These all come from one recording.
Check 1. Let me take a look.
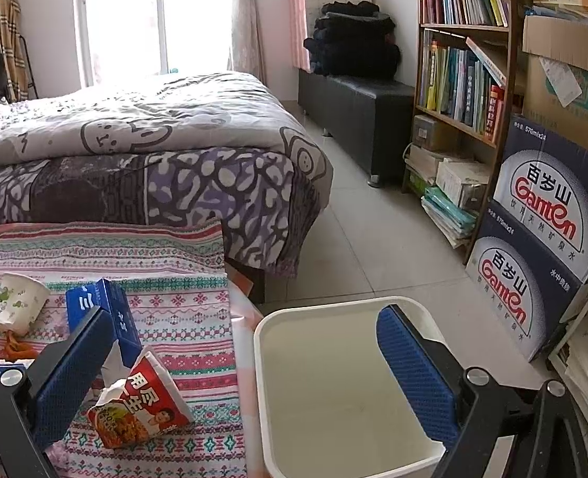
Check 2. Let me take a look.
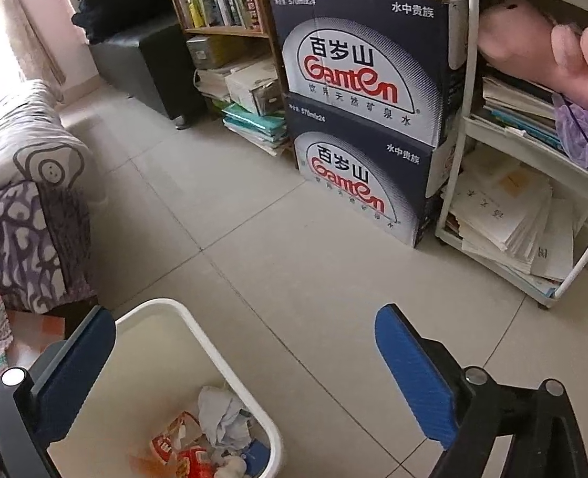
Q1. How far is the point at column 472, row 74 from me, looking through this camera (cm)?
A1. about 36.4 centimeters

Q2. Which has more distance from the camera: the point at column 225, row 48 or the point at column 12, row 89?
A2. the point at column 12, row 89

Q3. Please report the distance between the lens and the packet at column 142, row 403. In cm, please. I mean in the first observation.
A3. about 22.2 centimeters

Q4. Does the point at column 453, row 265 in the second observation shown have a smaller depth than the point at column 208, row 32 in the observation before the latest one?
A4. yes

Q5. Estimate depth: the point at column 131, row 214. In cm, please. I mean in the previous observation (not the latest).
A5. about 53.6 centimeters

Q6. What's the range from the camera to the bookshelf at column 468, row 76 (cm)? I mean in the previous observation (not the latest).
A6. about 81.7 centimeters

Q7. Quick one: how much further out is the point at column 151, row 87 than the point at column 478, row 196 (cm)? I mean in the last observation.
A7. about 43.0 centimeters

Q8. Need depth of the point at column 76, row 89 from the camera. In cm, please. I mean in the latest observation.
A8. about 176.0 centimeters

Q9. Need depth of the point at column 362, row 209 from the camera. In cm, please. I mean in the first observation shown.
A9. about 115.4 centimeters

